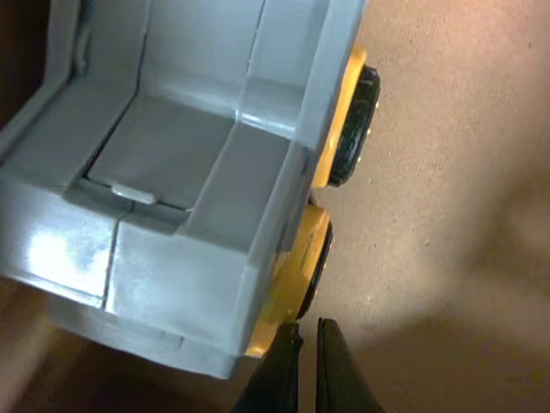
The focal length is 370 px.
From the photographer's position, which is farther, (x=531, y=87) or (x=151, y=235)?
(x=531, y=87)

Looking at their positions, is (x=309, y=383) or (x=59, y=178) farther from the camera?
(x=309, y=383)

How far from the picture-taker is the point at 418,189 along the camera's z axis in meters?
0.12

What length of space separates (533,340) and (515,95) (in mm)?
84

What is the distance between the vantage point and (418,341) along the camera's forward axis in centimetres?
13.2

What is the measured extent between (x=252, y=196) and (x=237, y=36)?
0.113 feet

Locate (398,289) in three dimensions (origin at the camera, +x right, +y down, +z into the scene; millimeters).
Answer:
(44, 29, 129)

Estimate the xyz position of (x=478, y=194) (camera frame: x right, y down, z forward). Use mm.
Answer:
(66, -4, 117)

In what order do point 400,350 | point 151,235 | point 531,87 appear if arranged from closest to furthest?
point 151,235 → point 531,87 → point 400,350

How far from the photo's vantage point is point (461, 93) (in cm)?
11.1

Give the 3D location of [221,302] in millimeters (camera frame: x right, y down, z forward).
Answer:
(-10, 19, 73)

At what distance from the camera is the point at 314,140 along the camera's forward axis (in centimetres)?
7.8

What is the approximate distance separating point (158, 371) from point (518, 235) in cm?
14.5

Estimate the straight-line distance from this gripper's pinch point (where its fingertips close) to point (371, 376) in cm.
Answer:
6.2

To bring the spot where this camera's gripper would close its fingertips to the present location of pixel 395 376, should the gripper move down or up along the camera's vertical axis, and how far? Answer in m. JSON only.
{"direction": "down", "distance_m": 0.030}

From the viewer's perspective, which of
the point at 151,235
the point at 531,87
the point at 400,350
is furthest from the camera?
the point at 400,350

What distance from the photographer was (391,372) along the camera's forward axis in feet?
0.45

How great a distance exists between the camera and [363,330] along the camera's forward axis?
0.444 feet

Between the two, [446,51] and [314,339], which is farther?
[314,339]

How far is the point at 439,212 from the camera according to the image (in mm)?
121

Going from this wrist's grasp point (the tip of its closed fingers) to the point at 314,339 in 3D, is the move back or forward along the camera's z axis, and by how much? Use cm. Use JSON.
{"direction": "forward", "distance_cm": 4.5}

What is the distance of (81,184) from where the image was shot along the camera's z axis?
2.97 inches

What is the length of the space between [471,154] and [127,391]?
16.3cm

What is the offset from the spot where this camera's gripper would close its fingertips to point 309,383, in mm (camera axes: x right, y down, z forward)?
(8, 35, 50)

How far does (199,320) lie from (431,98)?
94 millimetres

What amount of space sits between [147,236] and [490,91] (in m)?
0.11

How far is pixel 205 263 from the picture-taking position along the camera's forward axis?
0.236ft
